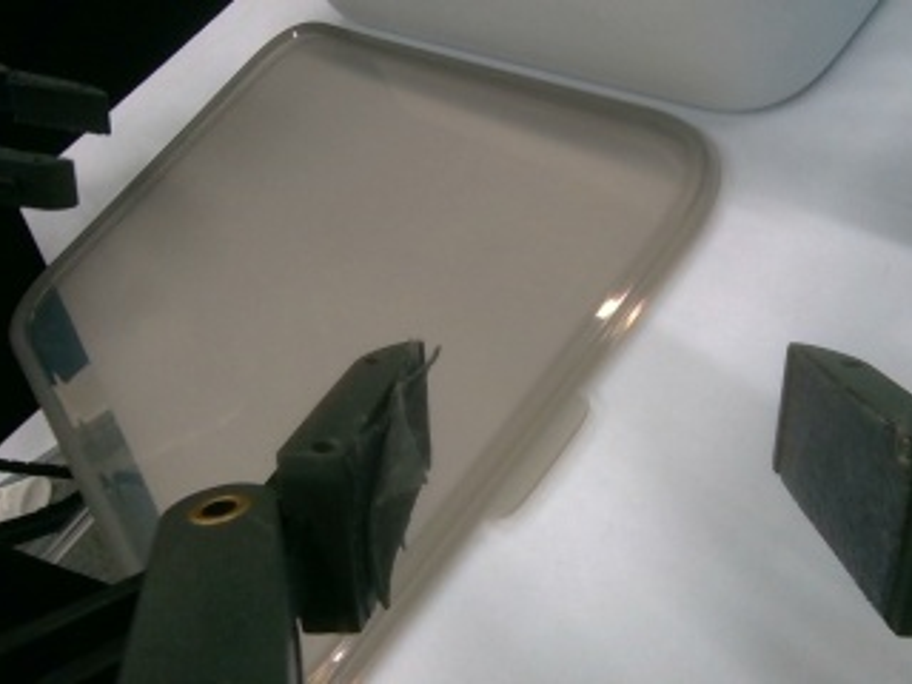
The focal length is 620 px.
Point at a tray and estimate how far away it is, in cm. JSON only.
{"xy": [371, 215], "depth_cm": 26.0}
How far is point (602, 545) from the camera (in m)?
0.16
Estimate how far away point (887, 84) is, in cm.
19.1
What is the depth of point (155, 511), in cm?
22.6
